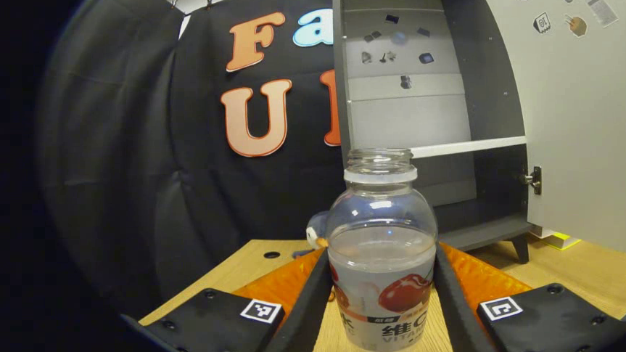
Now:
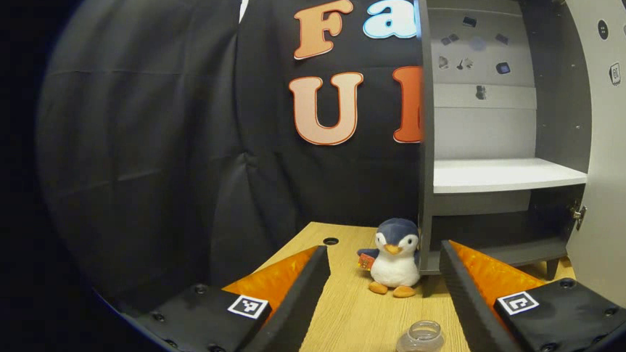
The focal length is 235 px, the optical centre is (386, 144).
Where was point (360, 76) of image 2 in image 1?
[288, 82]
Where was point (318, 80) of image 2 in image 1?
[248, 91]
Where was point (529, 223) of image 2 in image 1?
[481, 205]
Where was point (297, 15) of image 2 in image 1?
[232, 29]
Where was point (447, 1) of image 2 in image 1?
[371, 3]
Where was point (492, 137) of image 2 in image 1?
[421, 125]
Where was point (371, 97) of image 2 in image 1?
[299, 103]
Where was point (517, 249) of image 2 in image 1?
[473, 231]
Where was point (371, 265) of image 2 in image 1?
hidden
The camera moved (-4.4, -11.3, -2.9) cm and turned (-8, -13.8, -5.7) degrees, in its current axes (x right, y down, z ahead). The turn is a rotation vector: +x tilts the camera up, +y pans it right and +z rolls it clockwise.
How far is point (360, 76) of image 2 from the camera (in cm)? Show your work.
Same point in image 1: (288, 82)
Lens distortion: too large to triangulate
Estimated depth ≈ 87.1 cm
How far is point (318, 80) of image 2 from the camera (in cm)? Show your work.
Same point in image 1: (248, 91)
Lens distortion: too large to triangulate
Estimated depth ≈ 89.1 cm
